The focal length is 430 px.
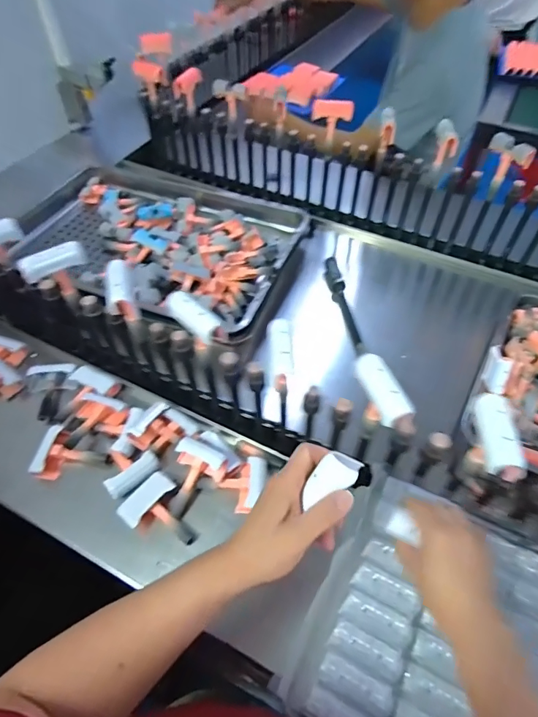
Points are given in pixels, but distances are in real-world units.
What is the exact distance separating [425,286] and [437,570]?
2.547ft

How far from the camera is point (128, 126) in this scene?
1359 mm

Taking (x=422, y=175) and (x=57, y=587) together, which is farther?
(x=422, y=175)

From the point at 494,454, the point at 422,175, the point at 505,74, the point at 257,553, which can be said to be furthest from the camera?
the point at 505,74

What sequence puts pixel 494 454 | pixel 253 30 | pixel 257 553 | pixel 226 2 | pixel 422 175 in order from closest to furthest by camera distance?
pixel 257 553, pixel 494 454, pixel 422 175, pixel 226 2, pixel 253 30

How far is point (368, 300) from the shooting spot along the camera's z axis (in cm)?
108.1

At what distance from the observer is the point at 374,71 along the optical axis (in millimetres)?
1796

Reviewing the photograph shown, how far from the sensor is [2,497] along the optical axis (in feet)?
2.22

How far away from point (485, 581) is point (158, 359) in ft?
1.61

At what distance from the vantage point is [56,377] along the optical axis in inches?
28.78

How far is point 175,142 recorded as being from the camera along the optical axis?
108.2 centimetres

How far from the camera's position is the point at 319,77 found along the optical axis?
1.47 meters

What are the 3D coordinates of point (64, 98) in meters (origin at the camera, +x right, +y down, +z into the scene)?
(-0.583, -0.746, 1.228)

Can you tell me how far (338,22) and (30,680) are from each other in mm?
2121

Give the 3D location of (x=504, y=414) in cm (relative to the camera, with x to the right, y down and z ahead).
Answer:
(22.3, 5.2, 40.2)

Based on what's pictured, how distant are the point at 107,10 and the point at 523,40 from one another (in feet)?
5.28

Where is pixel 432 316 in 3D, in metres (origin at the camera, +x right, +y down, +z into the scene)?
(0.407, -0.107, 1.053)

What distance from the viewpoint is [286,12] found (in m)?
1.55

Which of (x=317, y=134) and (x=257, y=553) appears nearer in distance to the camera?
(x=257, y=553)

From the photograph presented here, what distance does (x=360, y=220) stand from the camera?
98.1cm

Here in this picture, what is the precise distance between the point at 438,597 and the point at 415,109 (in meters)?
1.10

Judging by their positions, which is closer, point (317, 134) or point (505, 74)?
point (317, 134)

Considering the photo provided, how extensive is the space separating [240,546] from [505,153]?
0.80m
